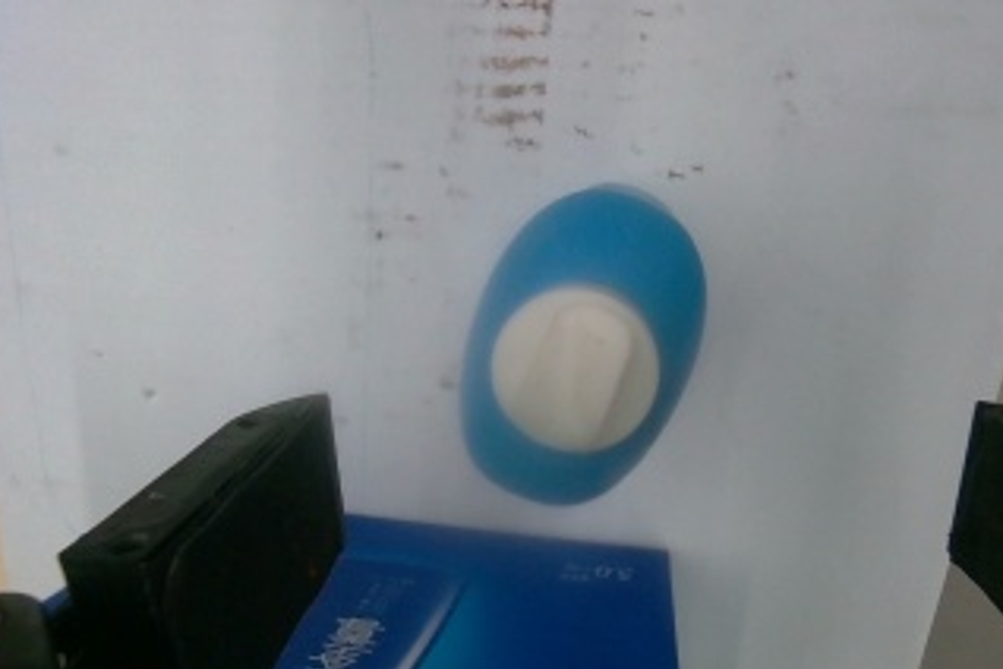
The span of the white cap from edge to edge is 3.2 centimeters.
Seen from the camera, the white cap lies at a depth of 12.6 centimeters.
